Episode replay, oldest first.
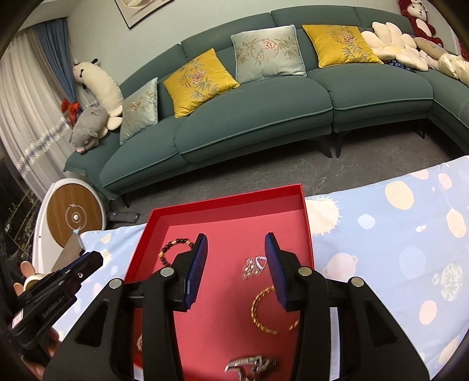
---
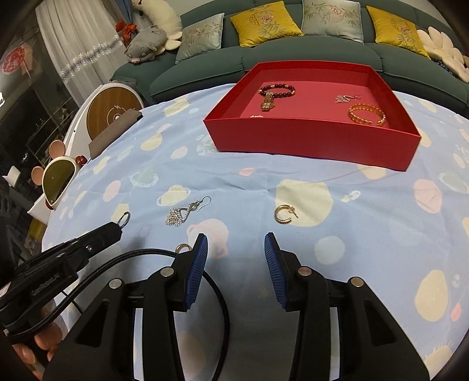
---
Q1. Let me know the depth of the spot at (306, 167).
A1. 17.5 centimetres

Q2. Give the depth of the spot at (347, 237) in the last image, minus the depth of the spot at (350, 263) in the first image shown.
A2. -3.8 centimetres

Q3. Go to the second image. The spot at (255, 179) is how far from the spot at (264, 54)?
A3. 84.0 centimetres

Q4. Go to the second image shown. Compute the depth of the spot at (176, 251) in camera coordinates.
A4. 16.0 centimetres

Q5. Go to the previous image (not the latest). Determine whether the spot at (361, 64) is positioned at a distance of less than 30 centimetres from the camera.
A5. nope

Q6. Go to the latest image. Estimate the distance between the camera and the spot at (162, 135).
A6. 30.7 centimetres

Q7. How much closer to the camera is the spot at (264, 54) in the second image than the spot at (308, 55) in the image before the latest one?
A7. 10.7 centimetres

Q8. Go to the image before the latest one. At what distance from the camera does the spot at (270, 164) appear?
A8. 97.5 centimetres

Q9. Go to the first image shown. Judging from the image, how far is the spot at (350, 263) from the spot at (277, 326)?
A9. 10.4 centimetres

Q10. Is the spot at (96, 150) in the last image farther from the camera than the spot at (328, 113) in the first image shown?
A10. nope

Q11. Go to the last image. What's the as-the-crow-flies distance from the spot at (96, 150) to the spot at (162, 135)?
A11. 30.4 centimetres

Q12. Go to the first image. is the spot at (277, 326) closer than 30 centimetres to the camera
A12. yep

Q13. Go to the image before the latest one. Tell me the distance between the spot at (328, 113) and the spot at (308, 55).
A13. 54.9 centimetres

